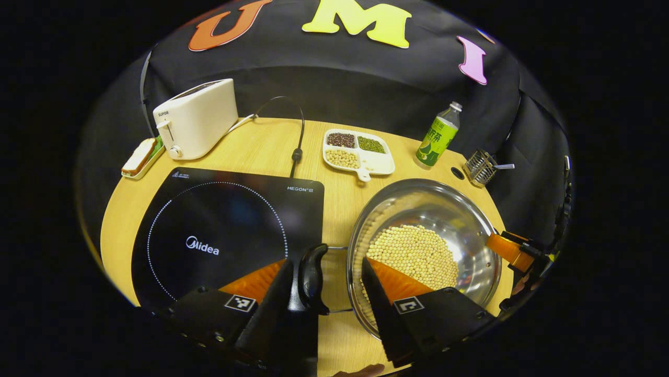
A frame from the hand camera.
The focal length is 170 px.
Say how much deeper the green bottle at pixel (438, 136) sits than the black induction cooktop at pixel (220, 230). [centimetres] about 14.1 cm
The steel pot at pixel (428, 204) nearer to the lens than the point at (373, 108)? yes
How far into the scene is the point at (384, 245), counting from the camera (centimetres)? about 20.0 cm
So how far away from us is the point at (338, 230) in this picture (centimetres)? about 21.8 cm
